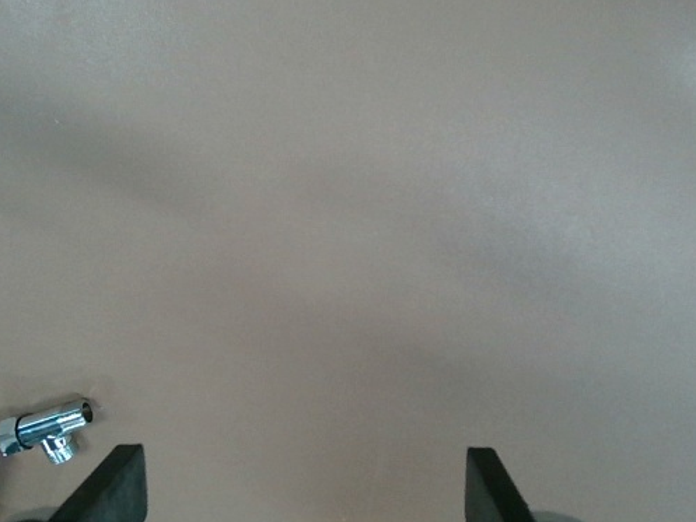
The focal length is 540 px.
Input: Straight-line distance, gripper fingertips to the metal fitting at column 49, row 427?
Output: 27.4 cm
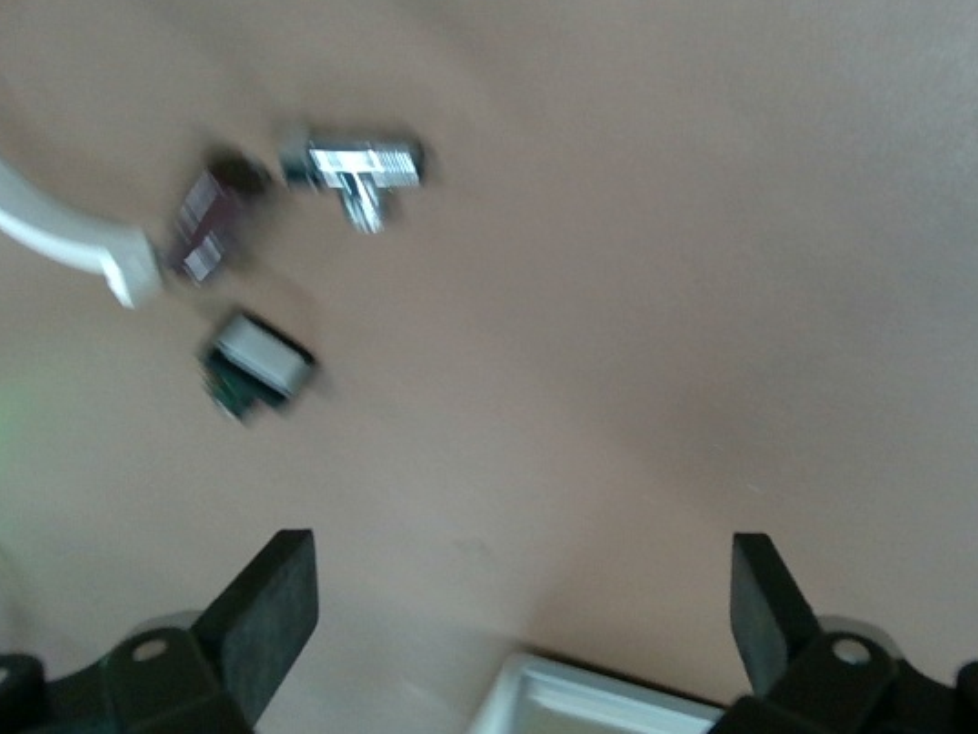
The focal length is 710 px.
Input: Straight-line distance, gripper fingertips to the white curved clamp at column 79, row 241?
Output: 29.6 cm
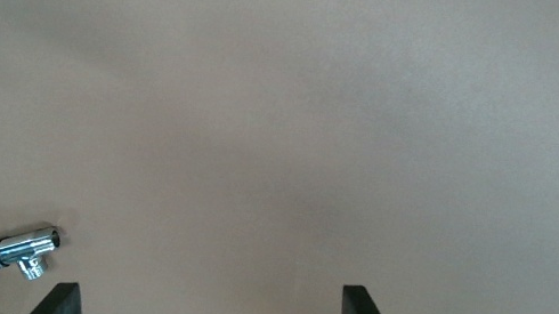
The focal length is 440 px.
Input: Straight-line distance, gripper fingertips to the metal fitting at column 27, row 248?
Output: 24.7 cm
